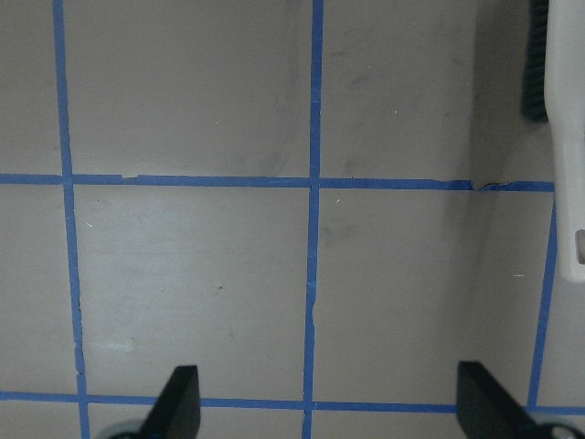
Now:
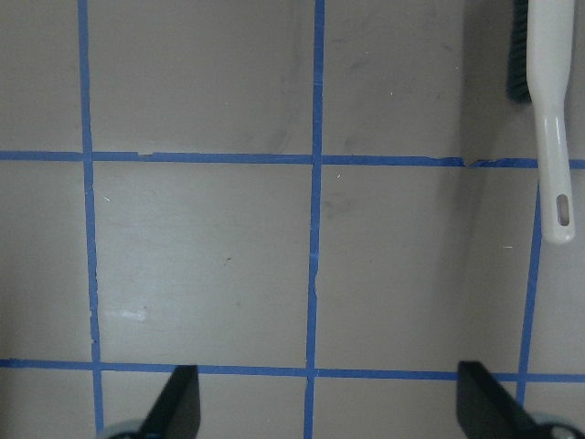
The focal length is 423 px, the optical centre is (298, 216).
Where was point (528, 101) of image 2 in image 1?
[545, 122]
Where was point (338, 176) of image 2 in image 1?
[338, 200]
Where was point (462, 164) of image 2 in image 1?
[471, 187]
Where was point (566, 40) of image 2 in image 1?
out of view
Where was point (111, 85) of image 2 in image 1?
[91, 103]
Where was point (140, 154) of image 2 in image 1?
[124, 176]
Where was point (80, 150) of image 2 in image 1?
[60, 173]
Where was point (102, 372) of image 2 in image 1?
[89, 405]
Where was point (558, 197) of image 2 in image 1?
[577, 232]
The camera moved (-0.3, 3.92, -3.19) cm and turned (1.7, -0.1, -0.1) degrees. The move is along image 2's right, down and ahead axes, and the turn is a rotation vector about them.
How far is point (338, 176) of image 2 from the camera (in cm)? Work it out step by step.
Match in image 1: (338, 200)
Lens distortion: small
Without the rotation = (338, 200) rotated by (-1.7, 0.1, 0.1) degrees = (339, 213)
Shift in y = 213 - 176 = 37 px
Pixels from centre = 213 - 216 = -3 px
Depth = (focal length · move down - pixels from centre · move ahead) / shift = (423 · 3.92 - (-3) · (-3.19)) / 37 = (1658.16 - 9.57) / 37 = 1648.59 / 37 = 44.6 cm
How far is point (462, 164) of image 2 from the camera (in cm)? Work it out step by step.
Match in image 1: (471, 187)
Lens distortion: small
Without the rotation = (471, 187) rotated by (-1.7, 0.1, 0.1) degrees = (472, 200)
Shift in y = 200 - 164 = 36 px
Pixels from centre = 200 - 216 = -16 px
Depth = (focal length · move down - pixels from centre · move ahead) / shift = (423 · 3.92 - (-16) · (-3.19)) / 36 = (1658.16 - 51.04) / 36 = 1607.12 / 36 = 44.6 cm
